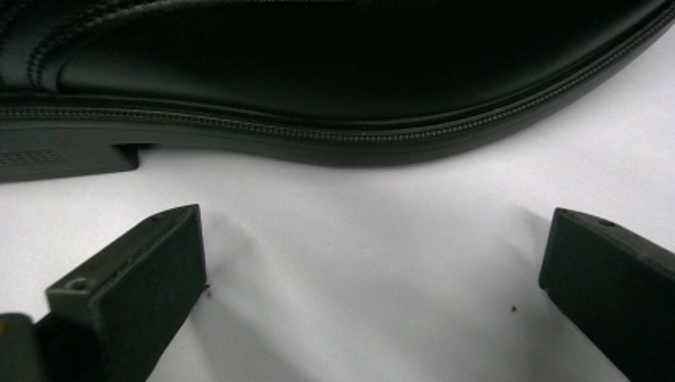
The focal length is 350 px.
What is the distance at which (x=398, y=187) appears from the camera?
0.424 ft

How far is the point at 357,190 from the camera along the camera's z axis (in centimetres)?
12.9

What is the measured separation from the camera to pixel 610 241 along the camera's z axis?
0.071 metres

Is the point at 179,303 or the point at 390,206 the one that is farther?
the point at 390,206

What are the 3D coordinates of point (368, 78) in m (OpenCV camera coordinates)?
(0.010, -0.034, 0.104)

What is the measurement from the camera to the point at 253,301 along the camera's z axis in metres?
0.114

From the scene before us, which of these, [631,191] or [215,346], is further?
[631,191]

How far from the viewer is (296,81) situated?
0.102 metres

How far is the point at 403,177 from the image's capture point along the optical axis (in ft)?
0.428

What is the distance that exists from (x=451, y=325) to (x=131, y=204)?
12.1 cm

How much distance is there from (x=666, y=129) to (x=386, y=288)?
12.9 cm

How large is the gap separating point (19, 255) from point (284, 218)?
0.094 m

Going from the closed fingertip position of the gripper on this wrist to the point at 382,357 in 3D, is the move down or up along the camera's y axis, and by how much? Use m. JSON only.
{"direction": "down", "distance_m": 0.045}

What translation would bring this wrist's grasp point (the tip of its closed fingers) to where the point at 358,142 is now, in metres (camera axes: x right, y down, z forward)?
(-0.002, -0.022, 0.001)

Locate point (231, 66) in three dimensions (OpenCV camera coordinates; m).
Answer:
(-0.029, -0.034, 0.095)

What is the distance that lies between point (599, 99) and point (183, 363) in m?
0.178

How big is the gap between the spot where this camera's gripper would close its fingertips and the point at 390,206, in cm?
1.7

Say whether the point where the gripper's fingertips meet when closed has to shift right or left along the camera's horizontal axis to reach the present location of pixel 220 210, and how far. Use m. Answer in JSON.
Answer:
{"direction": "left", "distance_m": 0.052}

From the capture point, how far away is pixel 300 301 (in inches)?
4.47

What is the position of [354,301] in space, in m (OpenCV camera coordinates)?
(0.006, 0.036, 0.113)

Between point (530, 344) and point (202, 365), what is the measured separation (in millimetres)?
97

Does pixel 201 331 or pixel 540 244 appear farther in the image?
pixel 540 244

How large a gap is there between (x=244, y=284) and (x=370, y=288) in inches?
1.66

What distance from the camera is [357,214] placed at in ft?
0.410

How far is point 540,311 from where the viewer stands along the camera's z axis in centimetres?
10.9
